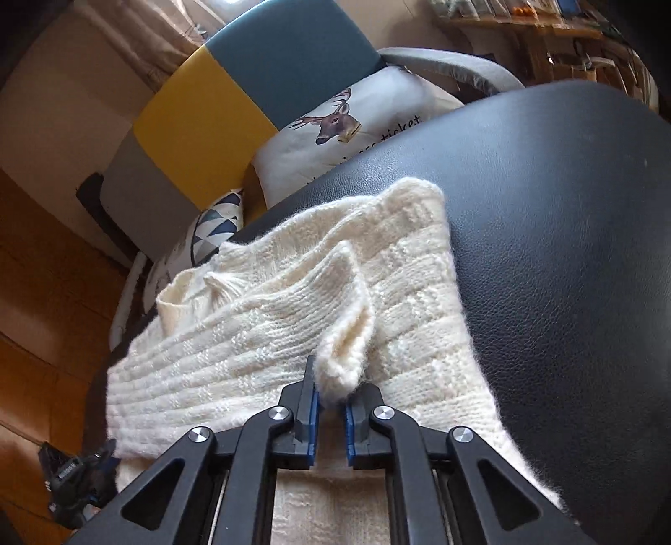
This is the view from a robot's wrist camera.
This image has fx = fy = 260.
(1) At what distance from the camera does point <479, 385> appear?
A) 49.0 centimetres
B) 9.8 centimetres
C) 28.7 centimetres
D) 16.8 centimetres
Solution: B
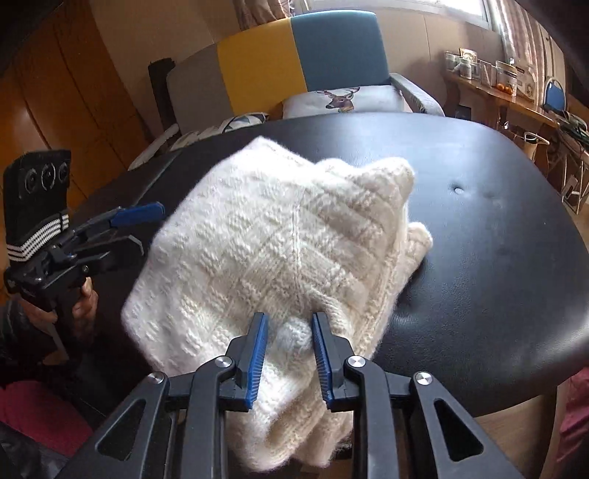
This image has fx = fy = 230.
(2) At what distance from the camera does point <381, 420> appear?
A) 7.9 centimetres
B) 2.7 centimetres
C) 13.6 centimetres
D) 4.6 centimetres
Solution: D
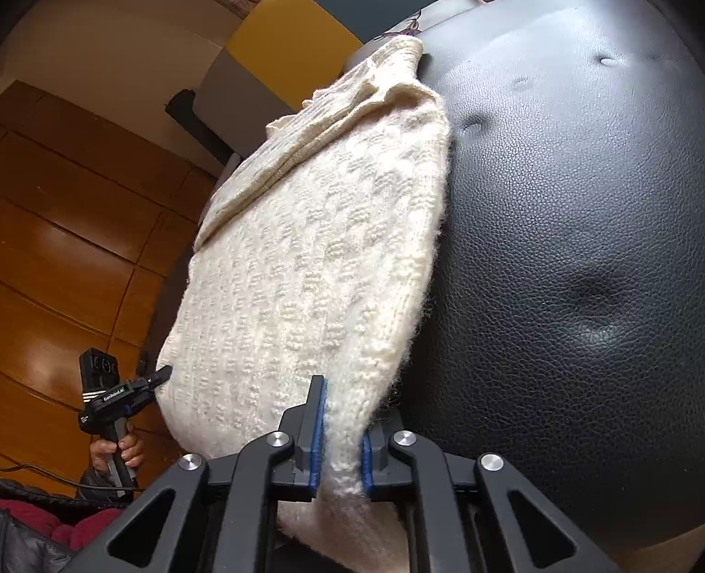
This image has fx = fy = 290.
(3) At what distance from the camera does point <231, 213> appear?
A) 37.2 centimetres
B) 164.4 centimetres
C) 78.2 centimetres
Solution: A
